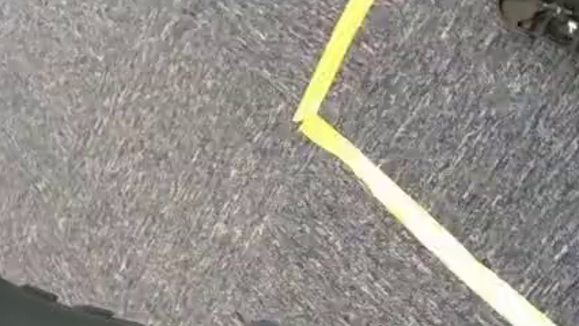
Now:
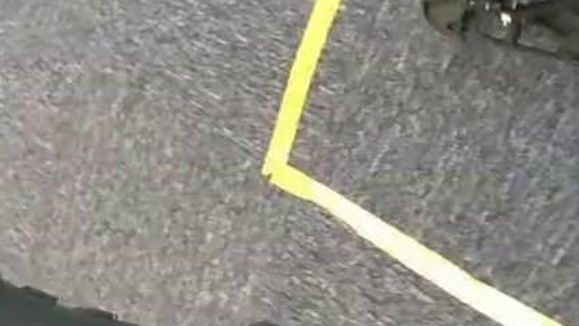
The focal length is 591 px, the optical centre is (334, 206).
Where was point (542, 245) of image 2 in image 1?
[548, 238]
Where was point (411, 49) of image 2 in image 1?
[457, 20]
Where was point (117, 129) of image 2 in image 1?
[164, 52]
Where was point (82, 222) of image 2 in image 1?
[119, 136]
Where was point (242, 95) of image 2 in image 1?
[286, 39]
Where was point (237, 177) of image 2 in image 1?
[268, 119]
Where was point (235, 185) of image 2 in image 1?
[266, 126]
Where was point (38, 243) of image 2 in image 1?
[77, 150]
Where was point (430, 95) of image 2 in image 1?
[466, 70]
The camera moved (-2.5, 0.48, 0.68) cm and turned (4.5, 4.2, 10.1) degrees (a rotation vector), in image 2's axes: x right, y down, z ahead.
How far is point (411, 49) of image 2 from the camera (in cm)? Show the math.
In image 1: (457, 20)
Lens distortion: small
With the camera's turn undone = (457, 20) rotated by (-4.5, -4.2, -10.1) degrees = (381, 57)
Disparity in x = 381 - 411 = -30 px
Pixels from centre = 381 - 334 = 47 px
Depth = (focal length * move right - pixels from centre * move ahead) / disparity = (591 * (-2.5) - 47 * 0.68) / (-30) = (-1477.5 - 31.96) / (-30) = -1509.46 / (-30) = 50.3 cm
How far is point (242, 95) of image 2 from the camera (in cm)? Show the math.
In image 1: (286, 39)
Lens distortion: small
With the camera's turn undone = (286, 39) rotated by (-4.5, -4.2, -10.1) degrees = (219, 101)
Disparity in x = 219 - 242 = -23 px
Pixels from centre = 219 - 334 = -115 px
Depth = (focal length * move right - pixels from centre * move ahead) / disparity = (591 * (-2.5) - (-115) * 0.68) / (-23) = (-1477.5 - (-78.2)) / (-23) = -1399.3 / (-23) = 60.8 cm
